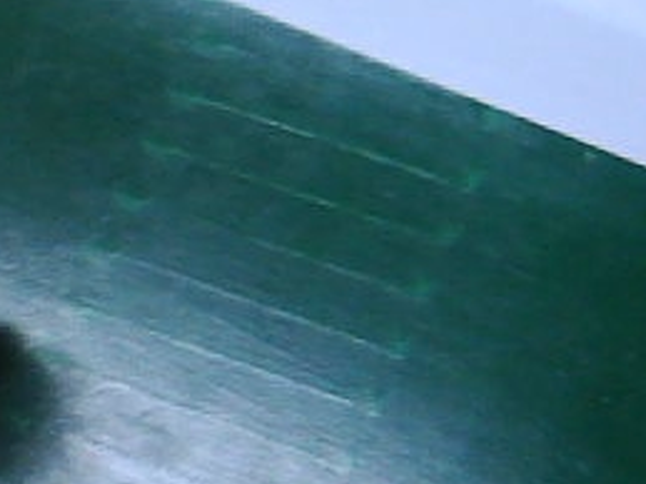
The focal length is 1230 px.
From the camera, how far is the spot at pixel (138, 445)?
Answer:
It's about 27.8 centimetres away.
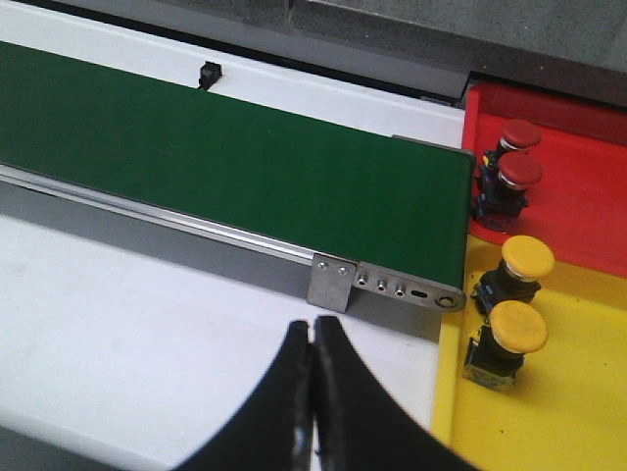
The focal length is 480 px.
From the camera, how far is the spot at pixel (343, 233)?
Answer:
It's about 36.7 centimetres away.
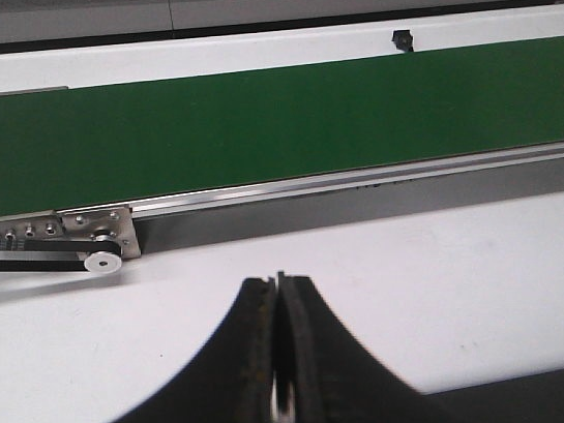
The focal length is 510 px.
From the camera, how far is the spot at pixel (34, 399)?
Answer:
It's about 35.8 centimetres away.
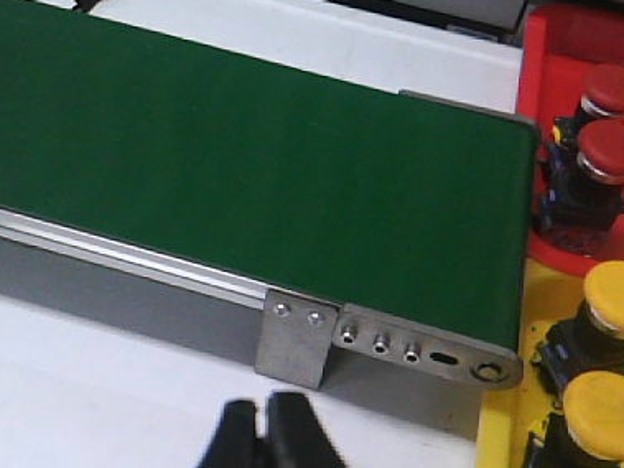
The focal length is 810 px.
From the camera, how far is the spot at pixel (76, 147)?
Answer:
It's about 39.1 centimetres away.
